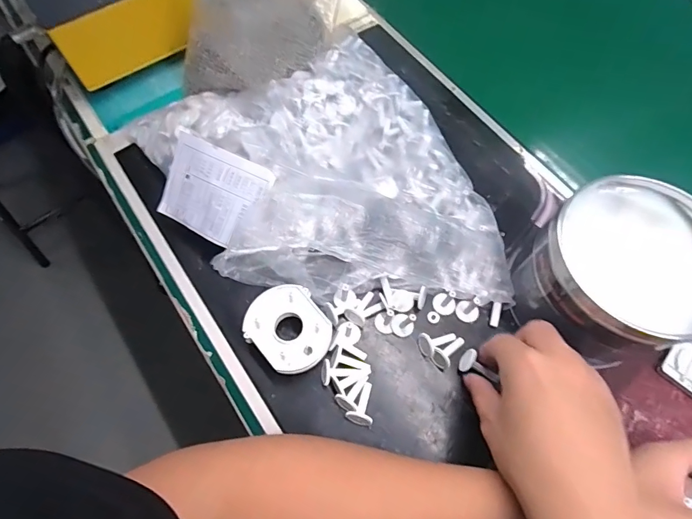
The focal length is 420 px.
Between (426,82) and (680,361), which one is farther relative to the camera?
(426,82)

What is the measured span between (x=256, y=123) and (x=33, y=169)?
4.149 feet

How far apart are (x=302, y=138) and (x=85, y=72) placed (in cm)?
24.1

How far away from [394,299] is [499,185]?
172 millimetres

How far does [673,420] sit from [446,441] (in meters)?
0.187

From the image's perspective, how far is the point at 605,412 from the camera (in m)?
0.251

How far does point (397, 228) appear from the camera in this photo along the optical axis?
0.409 meters

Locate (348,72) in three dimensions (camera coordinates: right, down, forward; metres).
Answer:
(0.002, -0.197, 0.437)

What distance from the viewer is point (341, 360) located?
13.56 inches

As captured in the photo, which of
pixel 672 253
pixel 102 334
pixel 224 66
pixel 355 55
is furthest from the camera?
pixel 102 334

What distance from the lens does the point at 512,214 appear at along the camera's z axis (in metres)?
0.418

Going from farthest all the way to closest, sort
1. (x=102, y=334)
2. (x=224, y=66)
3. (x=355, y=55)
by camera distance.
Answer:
1. (x=102, y=334)
2. (x=355, y=55)
3. (x=224, y=66)

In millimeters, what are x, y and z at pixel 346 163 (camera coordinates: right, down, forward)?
(0, -95, 411)

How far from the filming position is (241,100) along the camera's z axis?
0.416 metres

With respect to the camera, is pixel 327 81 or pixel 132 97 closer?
pixel 327 81

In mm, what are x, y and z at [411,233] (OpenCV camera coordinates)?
(64, -26, 409)

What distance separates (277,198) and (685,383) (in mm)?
379

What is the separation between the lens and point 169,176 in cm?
38.4

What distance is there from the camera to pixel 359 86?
434 mm

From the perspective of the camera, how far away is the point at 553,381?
0.846 ft

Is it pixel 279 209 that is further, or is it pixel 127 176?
pixel 127 176

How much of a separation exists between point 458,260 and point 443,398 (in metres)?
0.126

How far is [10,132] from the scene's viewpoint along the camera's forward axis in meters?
1.152
